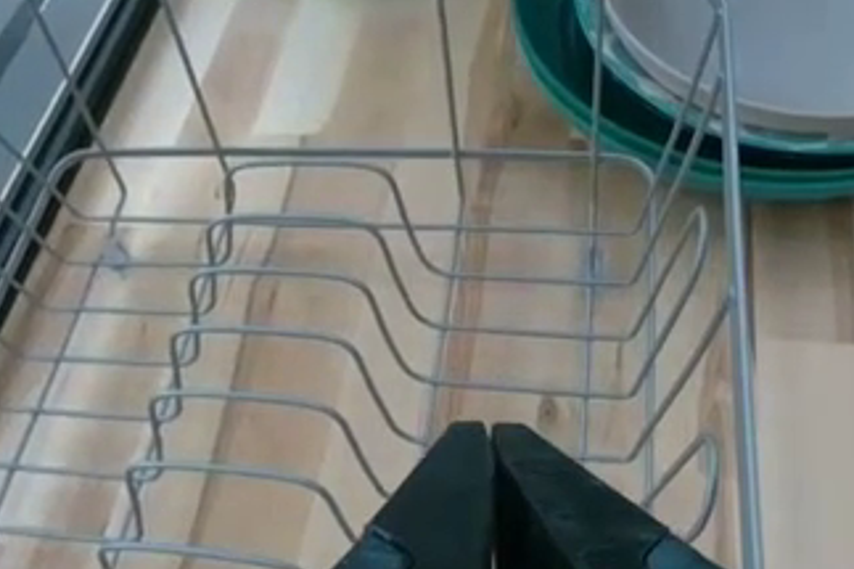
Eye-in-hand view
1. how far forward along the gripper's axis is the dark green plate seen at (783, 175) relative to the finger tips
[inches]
Around 10.2 inches to go.
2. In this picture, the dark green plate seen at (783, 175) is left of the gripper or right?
Should be right.
